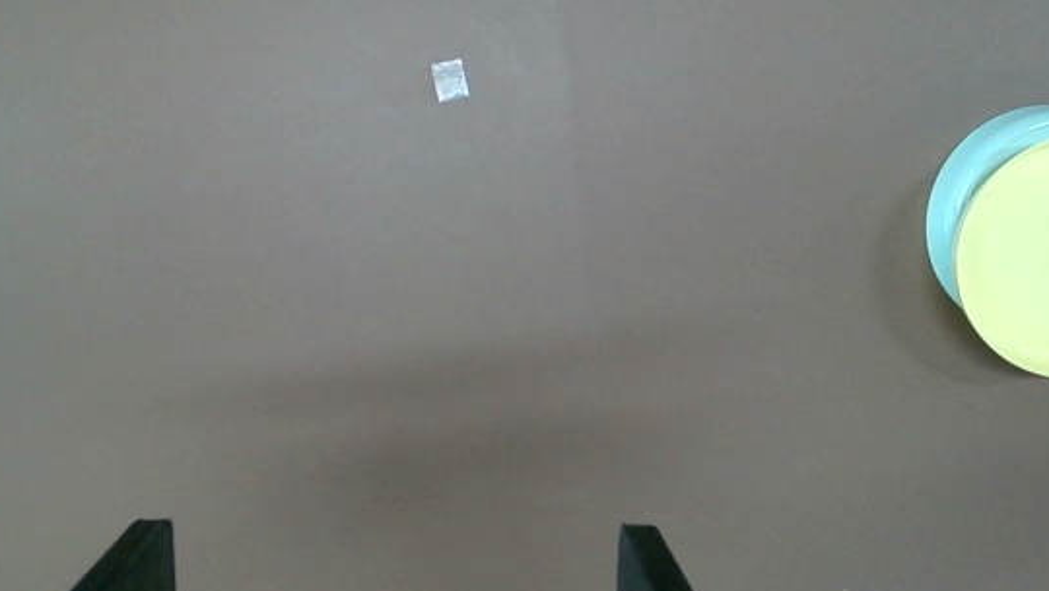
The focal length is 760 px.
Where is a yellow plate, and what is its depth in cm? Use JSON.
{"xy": [1011, 228], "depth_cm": 56.4}
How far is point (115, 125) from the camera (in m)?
0.591
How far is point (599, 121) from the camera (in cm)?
58.7
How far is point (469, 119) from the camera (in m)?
0.588
